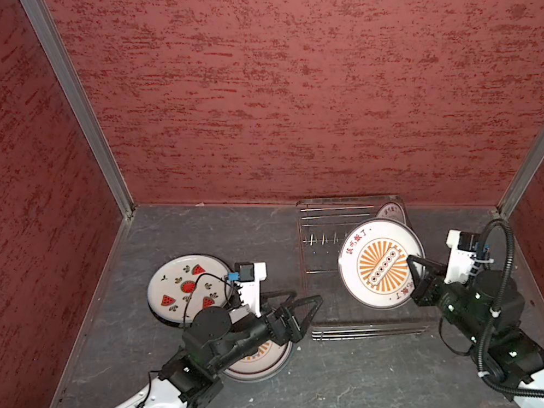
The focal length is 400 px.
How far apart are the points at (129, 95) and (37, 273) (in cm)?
47.8
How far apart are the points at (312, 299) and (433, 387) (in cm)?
41.8
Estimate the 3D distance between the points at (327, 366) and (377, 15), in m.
0.779
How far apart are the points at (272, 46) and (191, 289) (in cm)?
61.3
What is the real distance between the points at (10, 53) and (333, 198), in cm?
84.6
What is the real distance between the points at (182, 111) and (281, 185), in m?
0.358
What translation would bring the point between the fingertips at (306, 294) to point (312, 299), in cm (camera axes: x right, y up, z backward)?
1.0, -0.1, 5.3
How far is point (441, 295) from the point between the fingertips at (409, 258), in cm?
11.5
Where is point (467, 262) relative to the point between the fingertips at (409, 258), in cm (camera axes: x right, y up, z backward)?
6.5, -0.4, 10.7
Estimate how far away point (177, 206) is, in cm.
125.1
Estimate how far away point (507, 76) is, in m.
0.958
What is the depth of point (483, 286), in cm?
57.0
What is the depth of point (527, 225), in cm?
118.9
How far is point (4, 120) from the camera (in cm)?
75.6
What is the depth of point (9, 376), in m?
0.761
